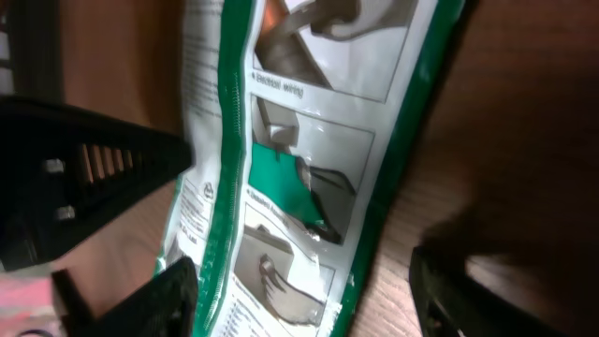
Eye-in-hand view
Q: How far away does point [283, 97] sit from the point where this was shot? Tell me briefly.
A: It's about 10.1 centimetres away.
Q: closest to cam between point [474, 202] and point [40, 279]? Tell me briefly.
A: Point [474, 202], I think.
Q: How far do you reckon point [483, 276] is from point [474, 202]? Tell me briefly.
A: The distance is about 2.1 centimetres.
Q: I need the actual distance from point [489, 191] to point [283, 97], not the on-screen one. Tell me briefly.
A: About 6.7 centimetres apart.
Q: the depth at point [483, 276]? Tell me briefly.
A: About 8.3 centimetres.
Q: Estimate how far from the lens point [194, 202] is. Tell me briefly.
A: 16.2 centimetres.
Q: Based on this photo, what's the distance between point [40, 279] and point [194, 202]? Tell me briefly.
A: Close to 94.1 centimetres.
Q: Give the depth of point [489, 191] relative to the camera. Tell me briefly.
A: 8.0 centimetres.
